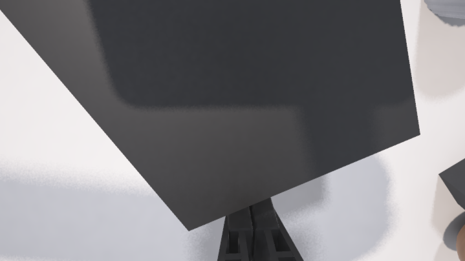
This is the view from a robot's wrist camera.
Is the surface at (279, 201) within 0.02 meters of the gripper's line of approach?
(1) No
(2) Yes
1
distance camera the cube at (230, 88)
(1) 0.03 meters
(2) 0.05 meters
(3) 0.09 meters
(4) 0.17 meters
2
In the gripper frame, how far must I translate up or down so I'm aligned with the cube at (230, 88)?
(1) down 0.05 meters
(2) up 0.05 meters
2
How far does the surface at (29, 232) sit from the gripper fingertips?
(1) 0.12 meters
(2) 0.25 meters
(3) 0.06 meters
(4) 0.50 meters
1
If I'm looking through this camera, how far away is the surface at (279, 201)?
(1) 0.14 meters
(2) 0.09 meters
1
